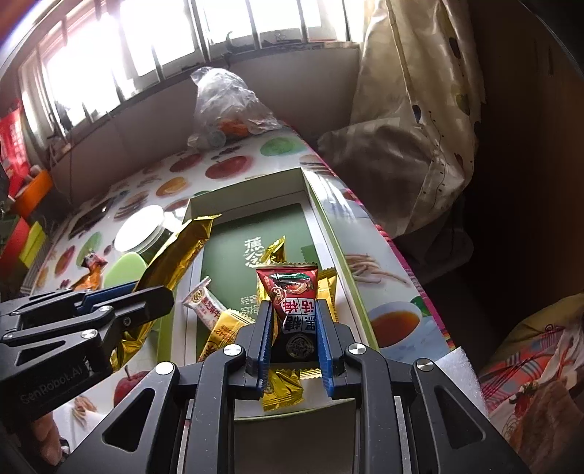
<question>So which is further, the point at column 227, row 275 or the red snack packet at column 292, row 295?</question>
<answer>the point at column 227, row 275</answer>
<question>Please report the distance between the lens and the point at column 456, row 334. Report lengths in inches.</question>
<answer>around 20.3 in</answer>
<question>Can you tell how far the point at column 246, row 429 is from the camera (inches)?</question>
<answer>around 4.5 in</answer>
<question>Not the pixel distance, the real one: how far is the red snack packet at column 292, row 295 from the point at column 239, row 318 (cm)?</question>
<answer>around 5.6 cm</answer>
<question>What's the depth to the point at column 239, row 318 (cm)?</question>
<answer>around 14.9 cm</answer>
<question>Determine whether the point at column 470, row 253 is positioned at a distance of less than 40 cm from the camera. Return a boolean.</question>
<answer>false</answer>
